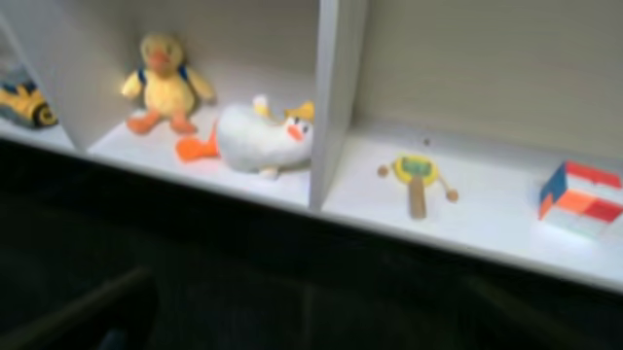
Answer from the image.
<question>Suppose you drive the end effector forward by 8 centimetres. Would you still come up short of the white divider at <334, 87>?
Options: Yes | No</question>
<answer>Yes</answer>
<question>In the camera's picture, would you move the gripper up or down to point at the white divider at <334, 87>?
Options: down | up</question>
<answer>up</answer>
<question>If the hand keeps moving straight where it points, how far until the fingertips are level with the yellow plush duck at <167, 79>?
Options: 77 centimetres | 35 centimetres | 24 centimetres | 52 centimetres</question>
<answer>35 centimetres</answer>
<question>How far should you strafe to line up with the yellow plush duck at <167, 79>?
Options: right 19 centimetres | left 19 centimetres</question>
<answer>left 19 centimetres</answer>
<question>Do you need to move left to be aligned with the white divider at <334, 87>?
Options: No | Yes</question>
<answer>No</answer>
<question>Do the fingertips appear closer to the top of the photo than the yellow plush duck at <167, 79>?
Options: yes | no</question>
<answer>no</answer>
